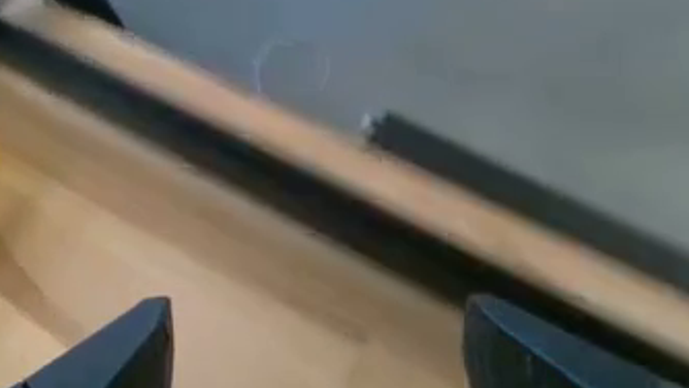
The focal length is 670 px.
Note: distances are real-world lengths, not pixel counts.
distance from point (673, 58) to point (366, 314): 121 centimeters
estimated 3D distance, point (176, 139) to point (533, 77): 109 centimeters
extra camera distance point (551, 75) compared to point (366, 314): 103 centimeters
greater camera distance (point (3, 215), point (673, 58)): point (673, 58)
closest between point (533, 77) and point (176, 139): point (176, 139)
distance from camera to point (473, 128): 127 centimeters
